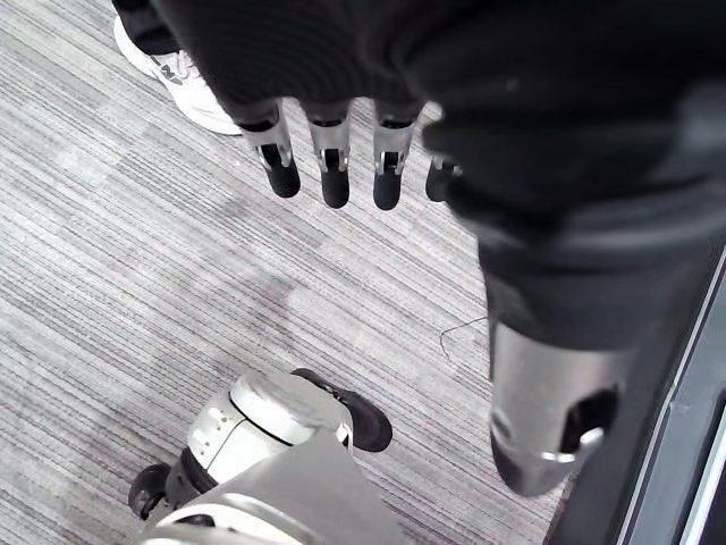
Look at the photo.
Input: Between the point at x=112, y=183 and the point at x=610, y=220, what's closest to the camera?
Output: the point at x=610, y=220
Input: Camera distance of the point at x=297, y=258? Roughly is fine.
Output: 23in
Input: Determine whether the point at x=260, y=30 or the point at x=49, y=174 is closer to the camera.
Output: the point at x=260, y=30
Input: Say how far the point at x=610, y=220 is from the point at x=112, y=183. Roughly is fine.
Output: 27in
Input: The point at x=213, y=124 is how far from the camera? Roughly is fine.
Output: 23in
Input: Check whether the distance from the camera to the point at x=15, y=167 is below 11in. (Y/N)
Output: N
